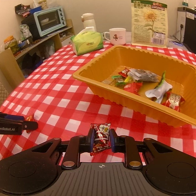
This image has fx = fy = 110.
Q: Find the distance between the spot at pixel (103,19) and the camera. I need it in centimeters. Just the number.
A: 105.2
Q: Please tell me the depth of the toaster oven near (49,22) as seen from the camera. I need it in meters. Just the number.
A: 0.971
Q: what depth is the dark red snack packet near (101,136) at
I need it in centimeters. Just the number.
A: 12.8
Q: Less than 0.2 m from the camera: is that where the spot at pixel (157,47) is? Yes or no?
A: no
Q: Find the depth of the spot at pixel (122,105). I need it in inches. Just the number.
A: 9.6
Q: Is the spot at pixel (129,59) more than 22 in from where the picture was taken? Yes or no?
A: no
